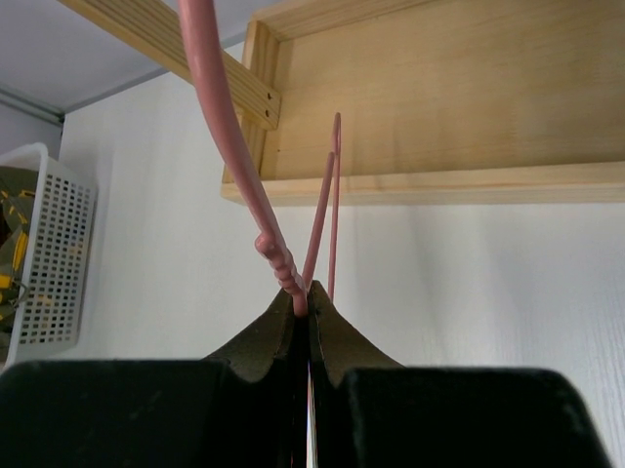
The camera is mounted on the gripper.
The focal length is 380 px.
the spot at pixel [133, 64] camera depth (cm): 64.7
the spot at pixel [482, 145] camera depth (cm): 34.7
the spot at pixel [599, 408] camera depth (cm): 27.6
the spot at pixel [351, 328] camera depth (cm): 9.8
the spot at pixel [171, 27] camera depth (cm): 33.3
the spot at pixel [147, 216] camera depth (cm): 57.7
